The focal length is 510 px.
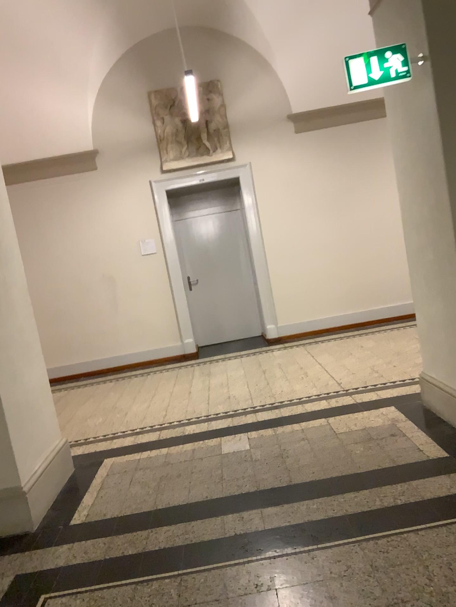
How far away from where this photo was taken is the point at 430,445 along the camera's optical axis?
9.92 feet

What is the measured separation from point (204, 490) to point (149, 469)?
578mm

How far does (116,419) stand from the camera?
183 inches

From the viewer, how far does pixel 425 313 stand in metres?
3.46

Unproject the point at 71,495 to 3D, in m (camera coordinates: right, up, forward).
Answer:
(-0.98, -1.26, 3.20)

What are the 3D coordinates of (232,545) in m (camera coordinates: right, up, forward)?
(0.03, -1.17, 2.38)

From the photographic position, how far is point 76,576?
7.72ft

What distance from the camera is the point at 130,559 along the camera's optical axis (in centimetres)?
241

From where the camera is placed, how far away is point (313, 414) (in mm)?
3914

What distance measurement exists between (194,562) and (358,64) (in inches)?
108

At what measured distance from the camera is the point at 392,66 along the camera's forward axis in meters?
2.88

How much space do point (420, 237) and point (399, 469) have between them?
1486 millimetres

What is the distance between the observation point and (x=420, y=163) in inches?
124

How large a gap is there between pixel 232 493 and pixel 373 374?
7.24 ft

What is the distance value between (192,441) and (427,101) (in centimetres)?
276

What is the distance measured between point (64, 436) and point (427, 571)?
3209 mm

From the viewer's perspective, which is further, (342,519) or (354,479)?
(354,479)

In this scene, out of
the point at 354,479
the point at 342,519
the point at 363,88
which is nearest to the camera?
the point at 342,519

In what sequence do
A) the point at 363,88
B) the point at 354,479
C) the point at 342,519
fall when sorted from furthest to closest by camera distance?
the point at 363,88
the point at 354,479
the point at 342,519

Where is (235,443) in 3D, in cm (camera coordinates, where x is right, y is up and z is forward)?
(6, -105, 362)

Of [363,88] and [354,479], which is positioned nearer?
[354,479]

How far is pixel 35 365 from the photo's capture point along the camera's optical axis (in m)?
3.35
